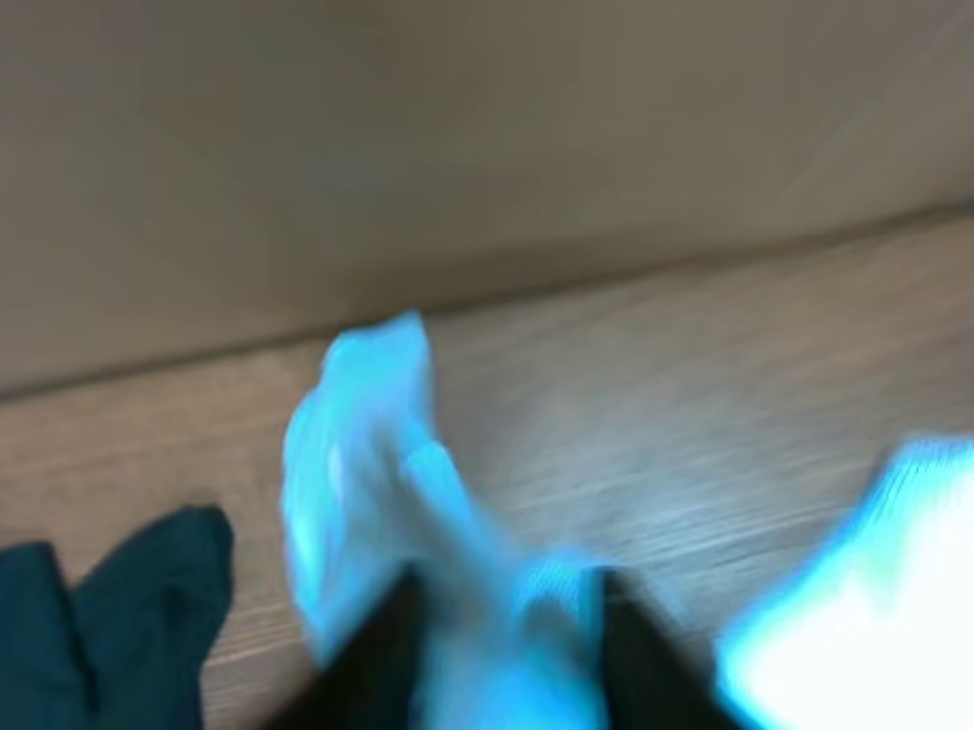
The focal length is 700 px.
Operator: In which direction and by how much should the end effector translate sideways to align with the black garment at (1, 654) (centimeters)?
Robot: Left by 25.1cm
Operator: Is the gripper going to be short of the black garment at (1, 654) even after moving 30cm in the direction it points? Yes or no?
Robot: No
